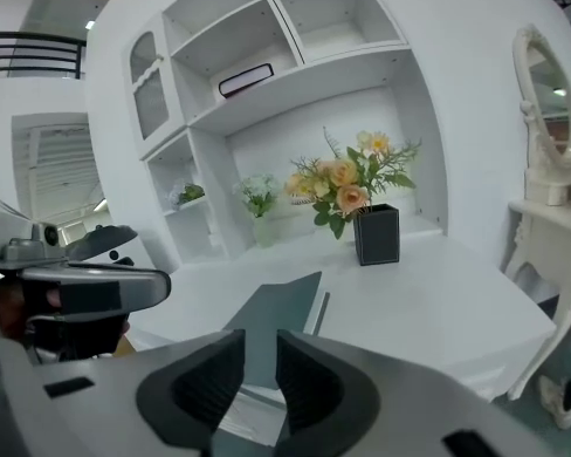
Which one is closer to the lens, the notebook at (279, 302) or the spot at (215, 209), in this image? the notebook at (279, 302)
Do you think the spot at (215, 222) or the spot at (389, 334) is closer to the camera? the spot at (389, 334)
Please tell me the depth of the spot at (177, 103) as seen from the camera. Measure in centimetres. 47.1 centimeters
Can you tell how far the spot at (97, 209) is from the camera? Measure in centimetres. 328.1 centimeters
